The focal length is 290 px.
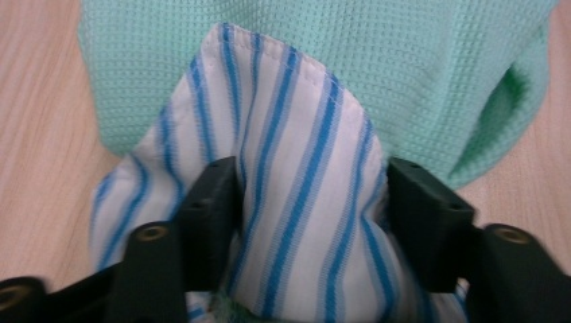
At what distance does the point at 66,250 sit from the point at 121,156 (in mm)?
40

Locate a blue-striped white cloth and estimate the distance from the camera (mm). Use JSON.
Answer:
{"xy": [296, 202], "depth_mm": 79}

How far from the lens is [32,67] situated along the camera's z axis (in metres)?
0.13

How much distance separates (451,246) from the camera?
0.220 ft

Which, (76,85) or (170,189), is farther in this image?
(76,85)

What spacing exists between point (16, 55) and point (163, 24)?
8.3 cm

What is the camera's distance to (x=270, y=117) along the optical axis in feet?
0.28

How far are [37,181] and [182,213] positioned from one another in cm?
8.9

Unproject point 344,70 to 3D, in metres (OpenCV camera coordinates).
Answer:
(0.018, -0.029, 0.092)

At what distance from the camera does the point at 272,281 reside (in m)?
0.08

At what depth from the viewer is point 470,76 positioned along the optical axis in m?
0.11

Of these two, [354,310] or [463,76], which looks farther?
[463,76]

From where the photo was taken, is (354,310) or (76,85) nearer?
(354,310)

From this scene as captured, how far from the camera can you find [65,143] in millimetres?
117

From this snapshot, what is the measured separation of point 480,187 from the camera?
11.1 cm

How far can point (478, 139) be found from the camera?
11.5cm

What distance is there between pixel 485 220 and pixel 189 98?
114 mm

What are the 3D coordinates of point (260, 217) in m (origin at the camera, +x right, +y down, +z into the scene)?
(-0.007, 0.015, 0.081)
